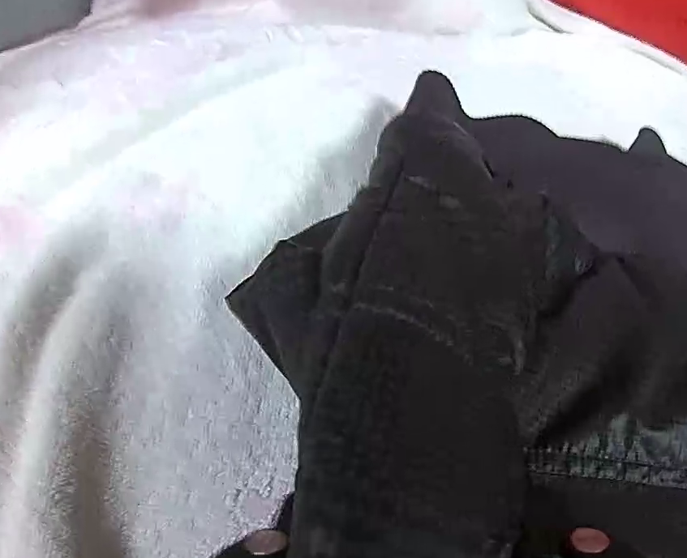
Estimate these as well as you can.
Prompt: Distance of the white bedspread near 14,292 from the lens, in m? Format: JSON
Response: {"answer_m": 0.179}

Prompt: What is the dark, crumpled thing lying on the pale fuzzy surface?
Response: A piece of black clothing

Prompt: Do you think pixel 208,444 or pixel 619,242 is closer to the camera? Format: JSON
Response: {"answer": "pixel 208,444"}

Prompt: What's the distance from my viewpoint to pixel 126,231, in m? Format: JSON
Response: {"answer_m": 0.205}

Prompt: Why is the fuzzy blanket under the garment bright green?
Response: The fuzzy blanket isn't green; it's white.

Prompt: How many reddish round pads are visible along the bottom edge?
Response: Two

